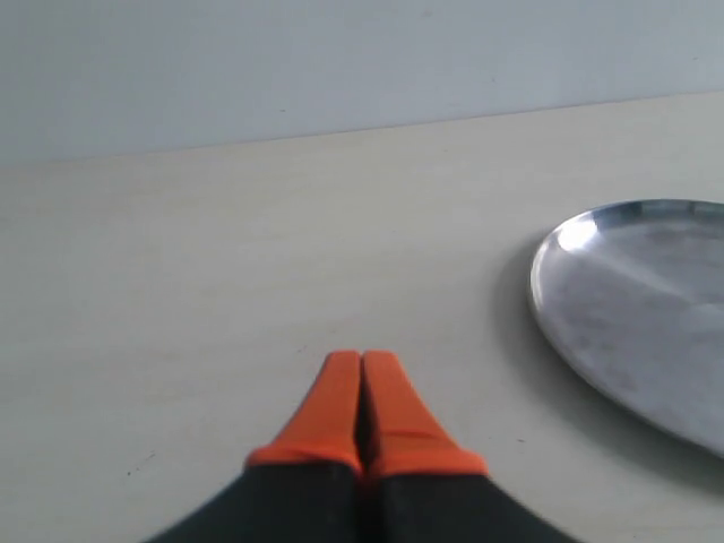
Q: what depth is point <333, 516> at
A: approximately 6.3 centimetres
Q: How far is point <689, 19> from where the picture was taken?
A: approximately 64.3 centimetres
Q: What is the distance between the camera and point <533, 40>?
A: approximately 63.7 centimetres
Q: Find the depth of point <569, 206>.
A: approximately 50.3 centimetres
Q: How far back from the lens is point <152, 186>?
A: approximately 59.5 centimetres
Q: How far back from the lens is point <336, 342>?
A: approximately 38.3 centimetres
